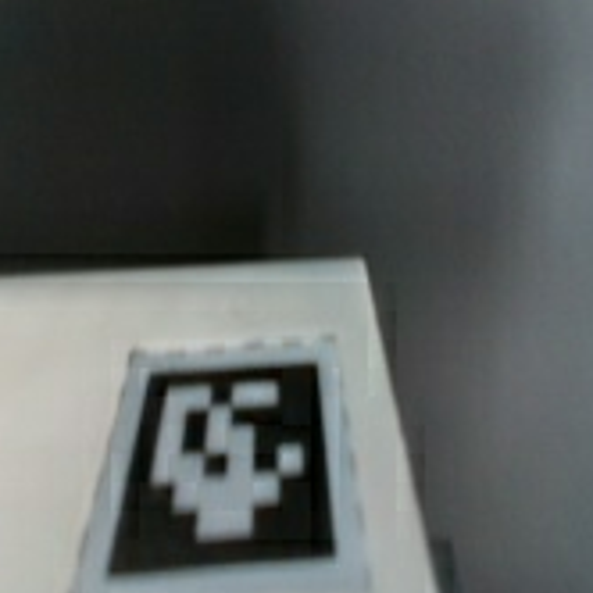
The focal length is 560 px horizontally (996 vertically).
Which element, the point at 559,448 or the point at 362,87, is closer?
the point at 362,87

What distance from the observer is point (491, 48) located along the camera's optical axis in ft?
0.31

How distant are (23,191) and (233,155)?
0.04 metres

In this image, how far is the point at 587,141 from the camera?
0.10m

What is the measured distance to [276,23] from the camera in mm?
91

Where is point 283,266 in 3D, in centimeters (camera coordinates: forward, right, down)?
(10.0, -0.2, -0.3)

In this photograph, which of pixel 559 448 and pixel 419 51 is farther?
pixel 559 448

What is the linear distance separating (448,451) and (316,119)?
1.91 inches

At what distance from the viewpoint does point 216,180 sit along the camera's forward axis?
9.7 centimetres

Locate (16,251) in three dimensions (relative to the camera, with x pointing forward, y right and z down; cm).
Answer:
(9.7, -4.9, -0.4)

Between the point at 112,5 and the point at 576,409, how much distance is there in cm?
9.7

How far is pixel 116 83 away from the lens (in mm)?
91

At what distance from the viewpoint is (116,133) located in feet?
0.31

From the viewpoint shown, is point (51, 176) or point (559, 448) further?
point (559, 448)

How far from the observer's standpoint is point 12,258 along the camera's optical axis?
0.320ft

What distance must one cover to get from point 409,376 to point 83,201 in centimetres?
6.3

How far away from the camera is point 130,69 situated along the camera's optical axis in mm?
91

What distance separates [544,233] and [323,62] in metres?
0.04

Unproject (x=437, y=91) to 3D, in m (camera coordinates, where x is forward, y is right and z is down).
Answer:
(0.096, 0.024, -0.020)

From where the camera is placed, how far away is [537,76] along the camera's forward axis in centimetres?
9.7

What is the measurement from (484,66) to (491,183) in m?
0.01
